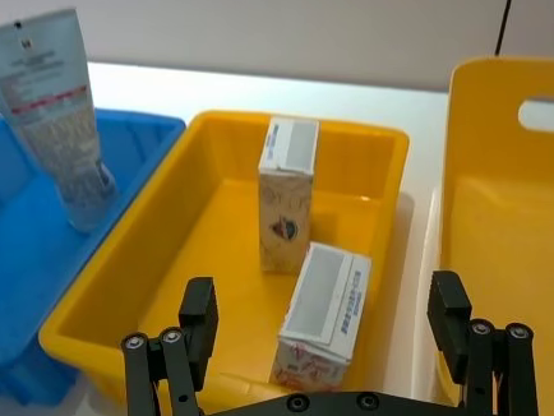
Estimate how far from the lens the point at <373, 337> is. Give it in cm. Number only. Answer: 33.3
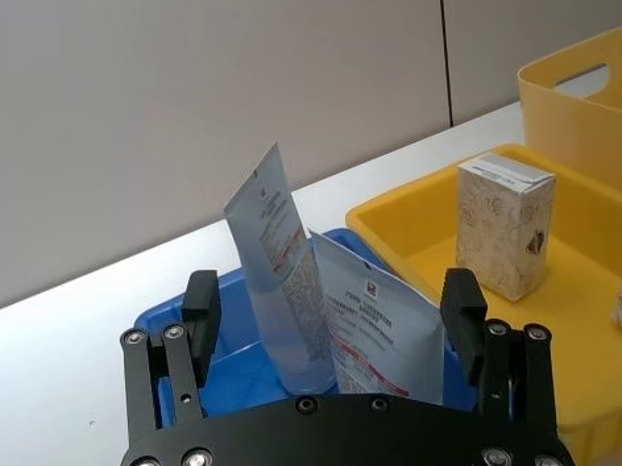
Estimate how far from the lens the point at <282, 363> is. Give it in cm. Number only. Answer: 31.7
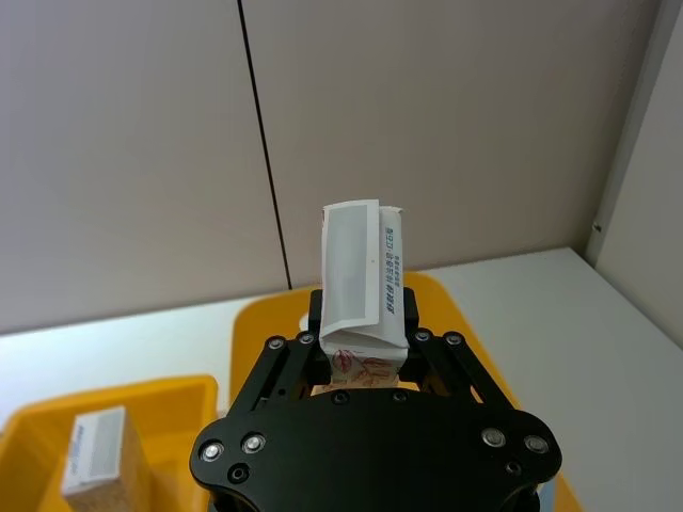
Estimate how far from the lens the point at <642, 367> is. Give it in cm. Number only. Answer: 41.0
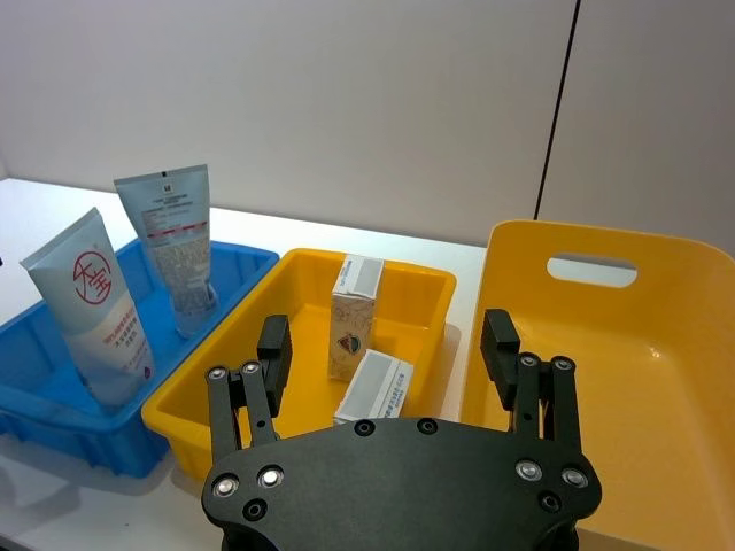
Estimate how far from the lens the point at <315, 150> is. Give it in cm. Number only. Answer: 61.3
